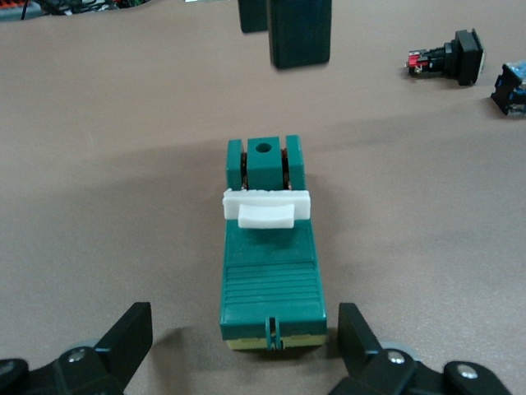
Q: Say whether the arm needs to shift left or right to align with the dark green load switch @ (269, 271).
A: My answer: right.
